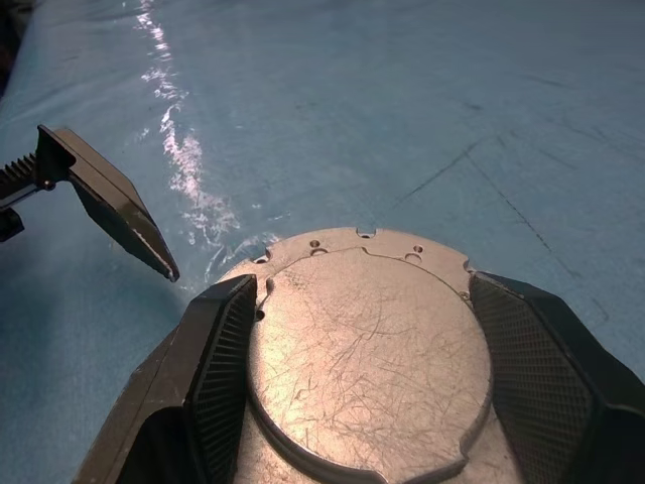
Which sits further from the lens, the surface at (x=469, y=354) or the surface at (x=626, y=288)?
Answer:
surface at (x=626, y=288)
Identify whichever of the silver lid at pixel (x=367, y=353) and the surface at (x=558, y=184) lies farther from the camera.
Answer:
surface at (x=558, y=184)
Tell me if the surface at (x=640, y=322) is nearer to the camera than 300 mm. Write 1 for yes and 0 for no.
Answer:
1
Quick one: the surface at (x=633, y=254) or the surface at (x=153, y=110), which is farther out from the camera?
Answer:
surface at (x=153, y=110)
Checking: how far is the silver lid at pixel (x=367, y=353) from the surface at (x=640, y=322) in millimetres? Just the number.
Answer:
113
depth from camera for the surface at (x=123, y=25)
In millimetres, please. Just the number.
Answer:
423
